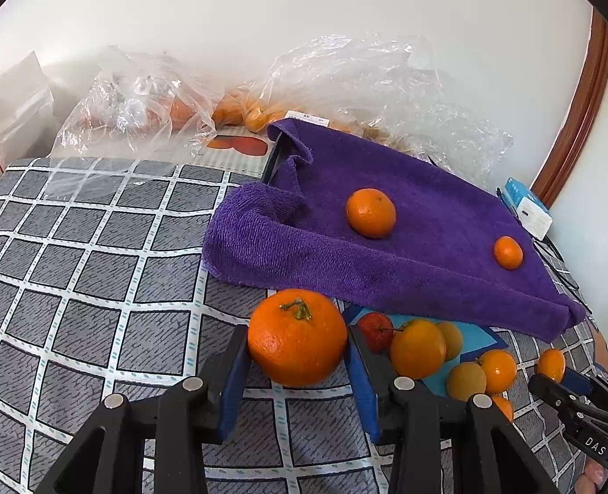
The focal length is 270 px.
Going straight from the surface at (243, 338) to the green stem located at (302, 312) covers 2.5 centimeters.
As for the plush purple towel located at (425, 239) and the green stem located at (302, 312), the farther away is the plush purple towel.
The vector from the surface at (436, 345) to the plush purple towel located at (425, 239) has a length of 13.4 centimeters.
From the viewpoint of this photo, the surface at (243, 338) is 9.9 centimeters away.
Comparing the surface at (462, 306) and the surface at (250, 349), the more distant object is the surface at (462, 306).
